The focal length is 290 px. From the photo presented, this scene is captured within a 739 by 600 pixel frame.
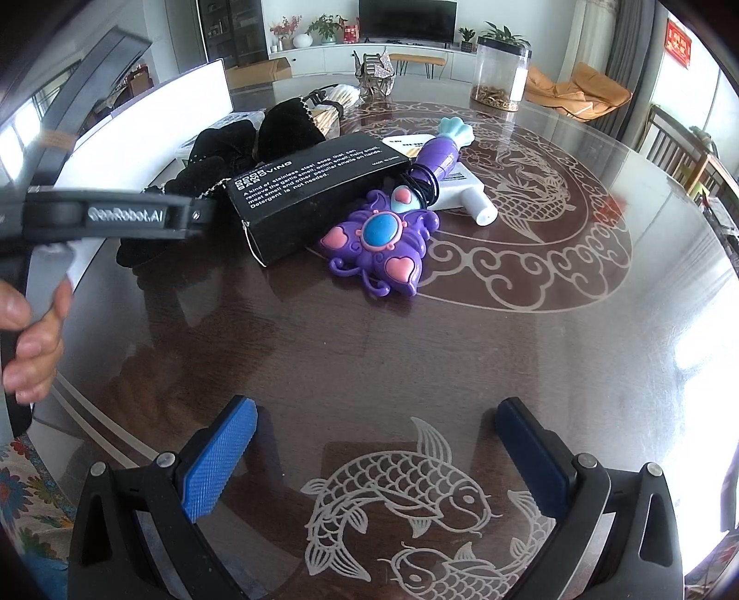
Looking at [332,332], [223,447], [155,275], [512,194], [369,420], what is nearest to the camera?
[223,447]

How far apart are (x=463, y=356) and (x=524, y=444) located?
0.054m

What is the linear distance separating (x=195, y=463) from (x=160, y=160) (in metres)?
0.354

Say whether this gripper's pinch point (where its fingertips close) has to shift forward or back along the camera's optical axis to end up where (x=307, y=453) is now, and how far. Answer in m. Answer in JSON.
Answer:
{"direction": "back", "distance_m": 0.022}

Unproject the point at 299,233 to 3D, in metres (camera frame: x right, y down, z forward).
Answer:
(-0.041, -0.046, 0.148)

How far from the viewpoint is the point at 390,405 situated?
0.388 feet

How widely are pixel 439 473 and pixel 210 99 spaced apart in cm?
49.7

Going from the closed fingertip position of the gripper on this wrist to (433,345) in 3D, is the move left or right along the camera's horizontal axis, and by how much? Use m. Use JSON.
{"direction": "right", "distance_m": 0.027}

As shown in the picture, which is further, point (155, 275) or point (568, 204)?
point (568, 204)

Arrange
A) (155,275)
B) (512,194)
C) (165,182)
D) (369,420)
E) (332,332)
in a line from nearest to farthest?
(369,420), (332,332), (155,275), (512,194), (165,182)

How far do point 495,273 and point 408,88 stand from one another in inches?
15.91

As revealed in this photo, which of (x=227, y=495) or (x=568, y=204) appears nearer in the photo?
(x=227, y=495)

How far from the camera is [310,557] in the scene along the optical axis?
0.084m

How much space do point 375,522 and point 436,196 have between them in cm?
16.3

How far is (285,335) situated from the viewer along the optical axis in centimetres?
13.5

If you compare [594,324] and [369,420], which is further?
[594,324]

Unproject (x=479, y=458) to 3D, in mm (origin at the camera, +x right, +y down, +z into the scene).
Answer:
(45, 60, 105)

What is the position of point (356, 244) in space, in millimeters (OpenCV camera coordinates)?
(-9, -37, 140)

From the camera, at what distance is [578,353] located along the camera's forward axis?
12.7cm

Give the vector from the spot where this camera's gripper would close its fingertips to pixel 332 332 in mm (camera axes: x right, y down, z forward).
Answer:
(-21, -29, 7)

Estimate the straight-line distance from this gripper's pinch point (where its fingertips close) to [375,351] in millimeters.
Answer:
21

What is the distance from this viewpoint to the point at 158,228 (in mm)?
90

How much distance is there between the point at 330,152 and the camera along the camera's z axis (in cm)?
15.8

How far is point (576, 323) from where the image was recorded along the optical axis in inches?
5.38

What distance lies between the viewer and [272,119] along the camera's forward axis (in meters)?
0.169

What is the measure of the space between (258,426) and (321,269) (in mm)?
89

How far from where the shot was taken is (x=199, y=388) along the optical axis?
0.394 ft
